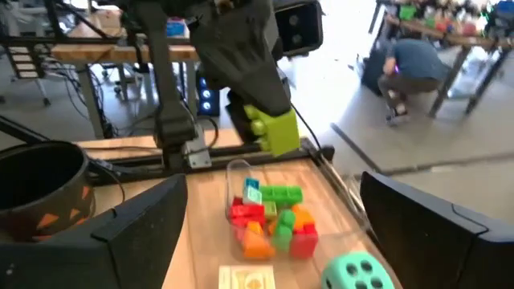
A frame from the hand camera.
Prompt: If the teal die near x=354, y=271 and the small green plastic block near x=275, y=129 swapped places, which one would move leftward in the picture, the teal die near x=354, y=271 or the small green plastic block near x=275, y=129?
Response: the teal die

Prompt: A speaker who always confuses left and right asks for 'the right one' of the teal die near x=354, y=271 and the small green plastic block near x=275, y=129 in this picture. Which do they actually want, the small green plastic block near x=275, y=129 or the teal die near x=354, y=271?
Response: the small green plastic block

